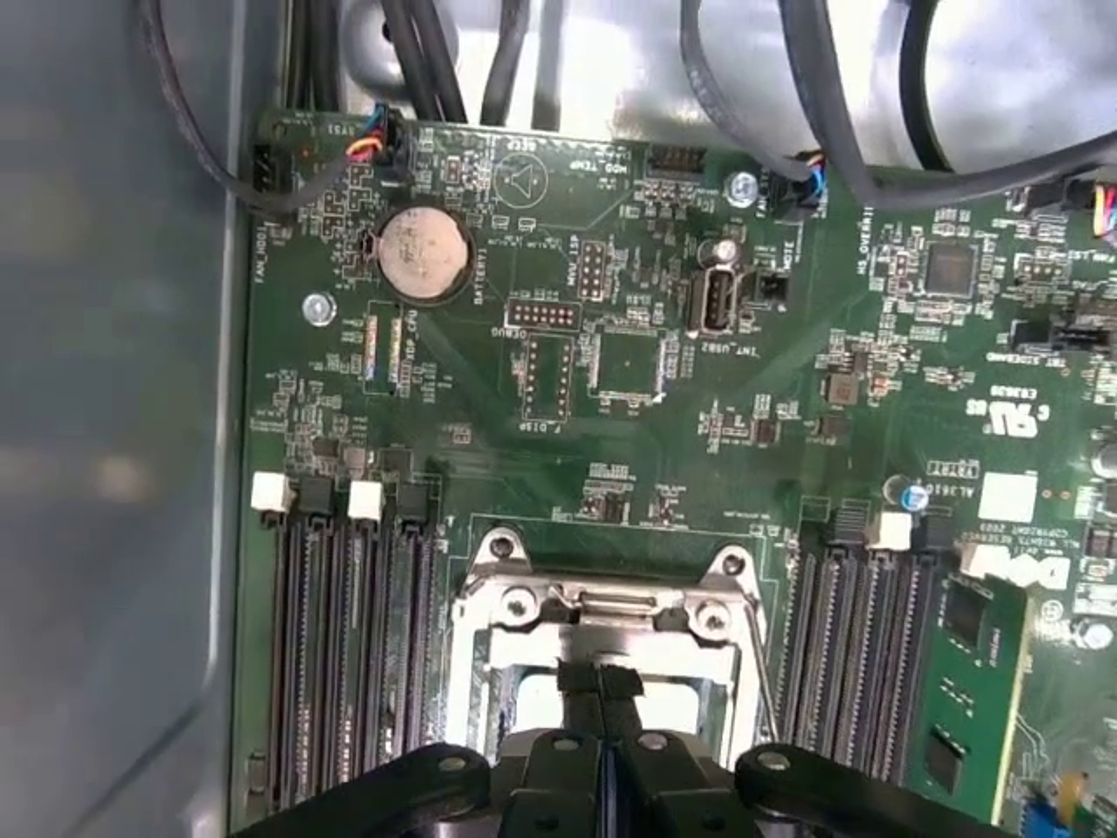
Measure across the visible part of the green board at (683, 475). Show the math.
Real span ≈ 20.8 cm
Edge pixels: (246, 475), (1091, 475)
Apparent span = 1091 - 246 = 845 px
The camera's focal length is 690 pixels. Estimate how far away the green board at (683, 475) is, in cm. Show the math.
Distance = focal length · real span / apparent span = 690 · 20.8 / 845 = 17.0 cm
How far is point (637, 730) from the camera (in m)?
0.121
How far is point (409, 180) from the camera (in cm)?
15.9
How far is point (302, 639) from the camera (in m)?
0.168
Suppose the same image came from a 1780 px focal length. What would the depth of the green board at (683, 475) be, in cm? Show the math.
Distance = focal length · real span / apparent span = 1780 · 20.8 / 845 = 43.8 cm
